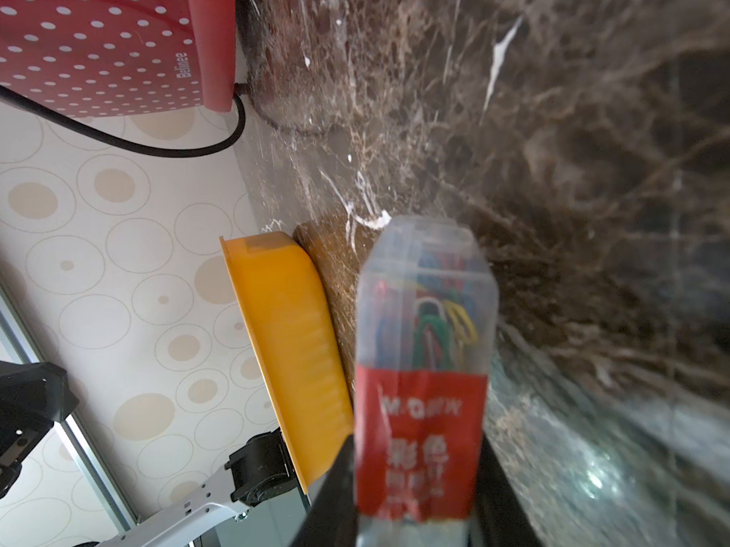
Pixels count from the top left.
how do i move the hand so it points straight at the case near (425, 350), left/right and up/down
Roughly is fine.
Roughly 0 cm to the right and 5 cm up.
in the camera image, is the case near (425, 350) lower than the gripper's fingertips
No.
